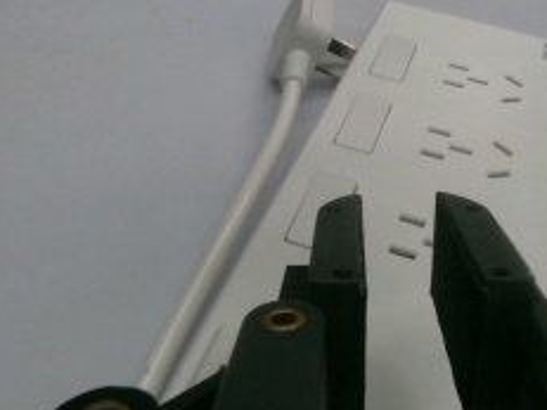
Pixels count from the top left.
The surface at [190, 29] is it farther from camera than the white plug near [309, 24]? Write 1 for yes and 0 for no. 1
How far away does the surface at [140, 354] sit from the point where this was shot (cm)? The surface at [140, 354] sits about 15.3 cm away.
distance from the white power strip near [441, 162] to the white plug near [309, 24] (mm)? They're about 83 mm apart.
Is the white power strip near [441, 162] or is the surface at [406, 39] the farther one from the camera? the surface at [406, 39]
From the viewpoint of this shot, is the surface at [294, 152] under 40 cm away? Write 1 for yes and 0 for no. 1
